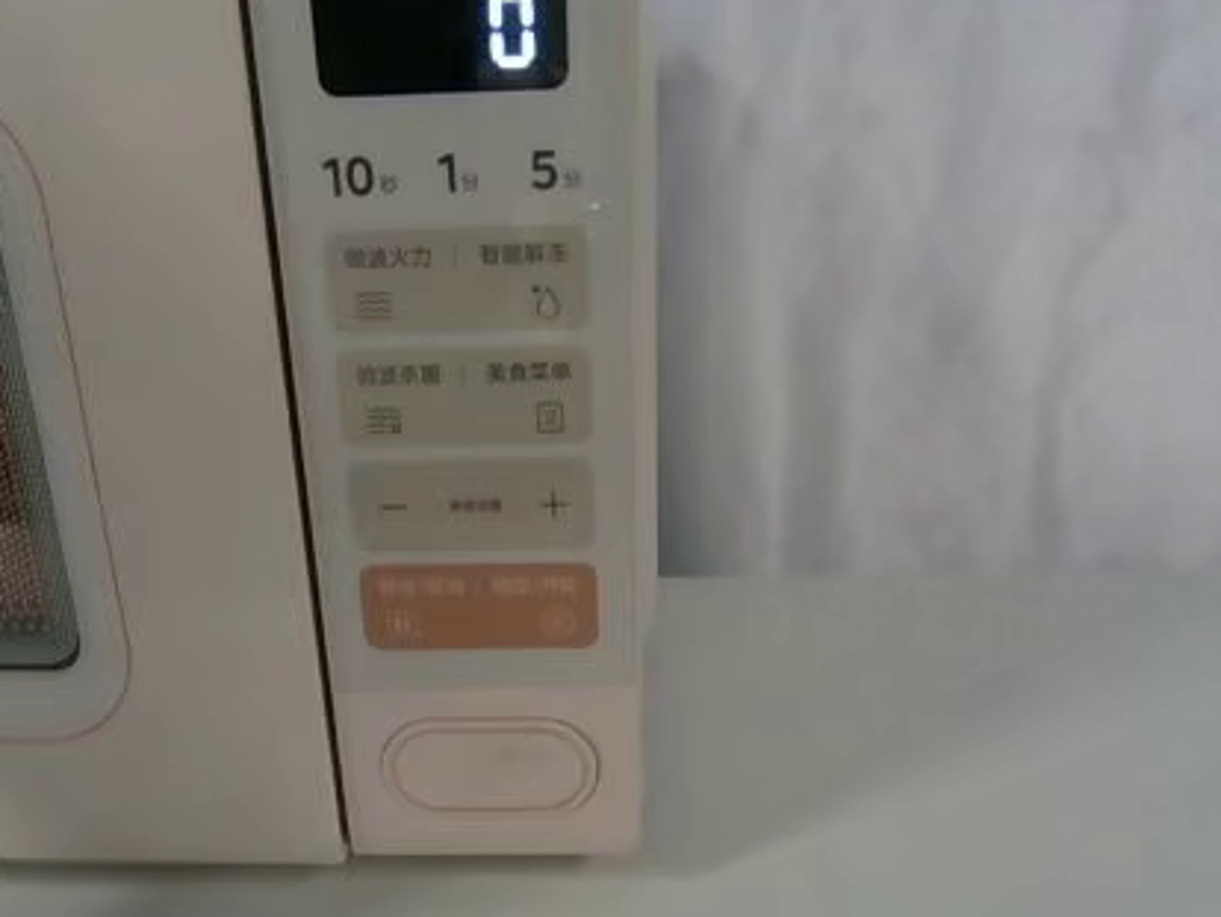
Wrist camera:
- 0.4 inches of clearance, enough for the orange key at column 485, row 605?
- No.
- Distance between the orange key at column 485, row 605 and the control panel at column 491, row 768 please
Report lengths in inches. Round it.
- Approximately 2 inches.
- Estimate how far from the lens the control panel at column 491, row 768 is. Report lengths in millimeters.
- Approximately 307 millimeters.
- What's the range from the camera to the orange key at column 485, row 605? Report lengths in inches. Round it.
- Approximately 11 inches.
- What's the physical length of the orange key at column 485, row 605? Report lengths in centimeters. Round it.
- Approximately 6 centimeters.
